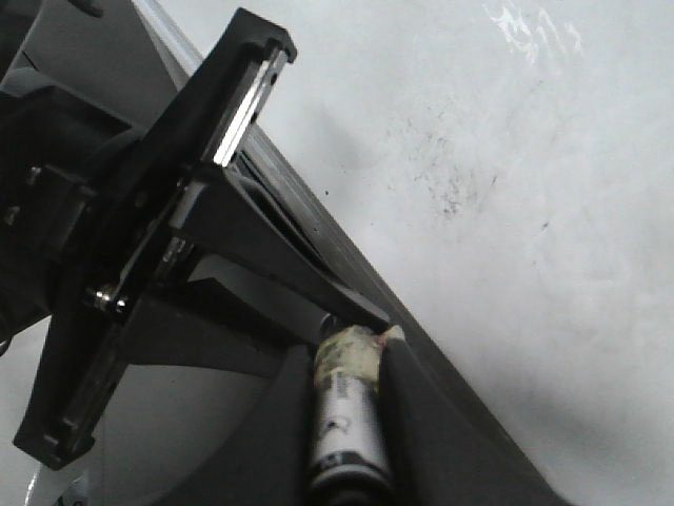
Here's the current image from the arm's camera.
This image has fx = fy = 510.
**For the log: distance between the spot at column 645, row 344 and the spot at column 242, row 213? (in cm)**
14.2 cm

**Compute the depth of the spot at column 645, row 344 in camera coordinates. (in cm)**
17.7 cm

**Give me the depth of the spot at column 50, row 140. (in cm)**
15.2 cm

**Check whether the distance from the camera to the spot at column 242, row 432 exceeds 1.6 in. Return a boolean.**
true

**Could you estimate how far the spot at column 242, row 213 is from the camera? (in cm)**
15.0 cm

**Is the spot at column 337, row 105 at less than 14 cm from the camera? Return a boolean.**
false

